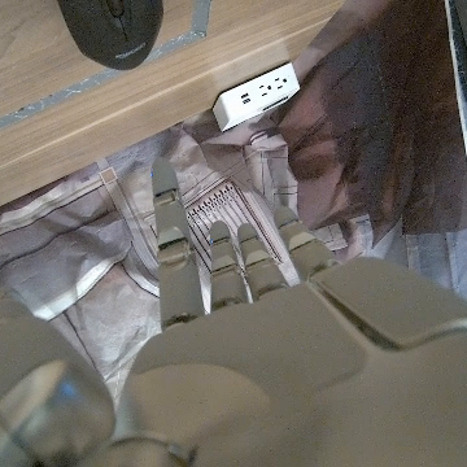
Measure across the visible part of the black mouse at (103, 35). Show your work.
Physical size ≈ 5.2 cm
Opposite edges: (71, 35), (157, 35)
Size in pixels = 157 − 71 = 86 px
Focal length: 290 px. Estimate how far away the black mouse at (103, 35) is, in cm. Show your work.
Distance from the camera = focal length × physical size / size in pixels = 290 × 5.2 / 86 = 17.5 cm
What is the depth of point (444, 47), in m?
0.460
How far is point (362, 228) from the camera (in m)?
0.593
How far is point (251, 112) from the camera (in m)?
0.497
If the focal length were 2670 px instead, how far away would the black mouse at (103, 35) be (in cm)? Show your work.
Distance from the camera = focal length × physical size / size in pixels = 2670 × 5.2 / 86 = 161.4 cm
